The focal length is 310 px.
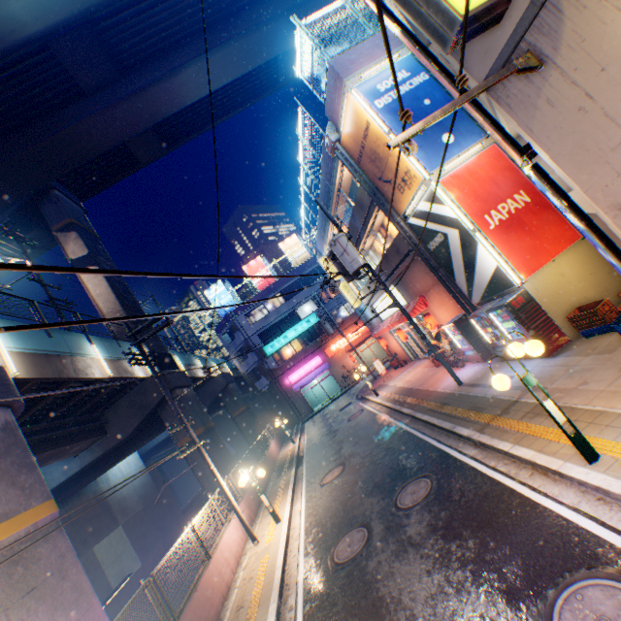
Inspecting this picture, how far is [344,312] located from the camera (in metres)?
39.5

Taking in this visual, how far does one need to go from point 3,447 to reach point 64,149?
19.9 metres

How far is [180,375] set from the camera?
21.2 m

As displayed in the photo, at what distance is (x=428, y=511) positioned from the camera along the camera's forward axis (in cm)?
703

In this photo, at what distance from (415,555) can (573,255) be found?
33.2 ft

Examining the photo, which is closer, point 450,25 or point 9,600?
point 450,25

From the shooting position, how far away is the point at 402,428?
12953 mm

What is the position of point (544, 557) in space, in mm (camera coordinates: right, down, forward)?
(3361, 3542, 4453)

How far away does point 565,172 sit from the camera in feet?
14.2

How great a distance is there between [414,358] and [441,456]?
635 inches

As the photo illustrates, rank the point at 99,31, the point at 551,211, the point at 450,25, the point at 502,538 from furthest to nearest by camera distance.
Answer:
the point at 99,31 → the point at 551,211 → the point at 502,538 → the point at 450,25

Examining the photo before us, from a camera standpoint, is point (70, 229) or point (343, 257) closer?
point (343, 257)

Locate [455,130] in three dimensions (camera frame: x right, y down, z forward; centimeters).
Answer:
(513, -636, 1098)

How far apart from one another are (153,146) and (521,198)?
2617 centimetres

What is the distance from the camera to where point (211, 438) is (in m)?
19.6

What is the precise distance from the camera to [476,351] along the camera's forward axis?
42.8 feet

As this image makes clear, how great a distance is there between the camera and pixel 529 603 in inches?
160

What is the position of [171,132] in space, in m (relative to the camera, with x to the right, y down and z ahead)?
(-11.34, -14.51, 25.30)

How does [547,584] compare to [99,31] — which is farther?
[99,31]

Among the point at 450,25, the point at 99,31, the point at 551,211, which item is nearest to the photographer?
the point at 450,25

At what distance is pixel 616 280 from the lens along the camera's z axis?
9969mm

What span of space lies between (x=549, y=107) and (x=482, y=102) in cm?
216

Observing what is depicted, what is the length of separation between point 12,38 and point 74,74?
143 inches
